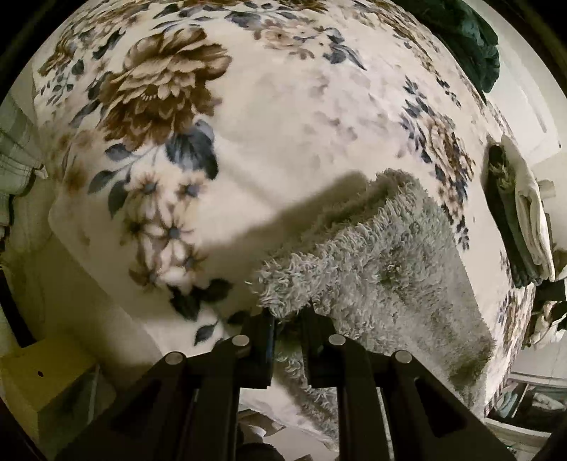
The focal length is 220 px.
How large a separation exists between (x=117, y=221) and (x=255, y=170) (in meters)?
0.130

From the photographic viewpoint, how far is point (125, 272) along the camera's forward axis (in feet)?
0.478

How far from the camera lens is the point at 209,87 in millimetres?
156

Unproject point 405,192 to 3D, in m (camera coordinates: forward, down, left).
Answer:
(0.129, -0.033, -0.080)

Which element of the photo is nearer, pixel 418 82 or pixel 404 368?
pixel 404 368

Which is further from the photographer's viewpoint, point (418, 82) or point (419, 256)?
point (418, 82)

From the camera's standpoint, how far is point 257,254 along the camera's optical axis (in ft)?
0.559

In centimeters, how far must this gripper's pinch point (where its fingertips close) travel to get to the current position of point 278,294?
2.6

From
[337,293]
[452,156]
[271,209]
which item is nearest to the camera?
[337,293]

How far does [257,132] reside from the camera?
16.9 cm

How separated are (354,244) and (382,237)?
2.0 centimetres

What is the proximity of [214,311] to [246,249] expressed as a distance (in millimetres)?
58

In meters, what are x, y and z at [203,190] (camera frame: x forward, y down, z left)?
(0.166, -0.042, 0.069)

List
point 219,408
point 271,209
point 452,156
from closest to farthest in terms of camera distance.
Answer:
point 219,408, point 271,209, point 452,156

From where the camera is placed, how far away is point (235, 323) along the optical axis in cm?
16.5

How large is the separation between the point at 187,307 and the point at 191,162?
12.2 centimetres

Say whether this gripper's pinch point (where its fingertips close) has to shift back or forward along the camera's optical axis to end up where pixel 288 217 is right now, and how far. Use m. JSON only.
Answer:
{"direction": "forward", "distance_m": 0.045}

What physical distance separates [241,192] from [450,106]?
1.266 feet

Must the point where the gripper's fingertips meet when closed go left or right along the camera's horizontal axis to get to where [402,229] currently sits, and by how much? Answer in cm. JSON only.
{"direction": "right", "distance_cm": 7.5}

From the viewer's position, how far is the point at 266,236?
172 millimetres

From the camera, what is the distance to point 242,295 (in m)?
0.167

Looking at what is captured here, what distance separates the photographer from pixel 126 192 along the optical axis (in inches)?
5.74

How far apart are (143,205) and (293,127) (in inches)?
5.69

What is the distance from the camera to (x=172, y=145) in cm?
15.8

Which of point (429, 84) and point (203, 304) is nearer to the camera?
point (203, 304)

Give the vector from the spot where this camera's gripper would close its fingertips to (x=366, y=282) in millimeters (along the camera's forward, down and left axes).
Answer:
(3, -8, -52)

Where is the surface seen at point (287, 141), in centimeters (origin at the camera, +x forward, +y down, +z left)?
(17.2, -8.6, 0.0)
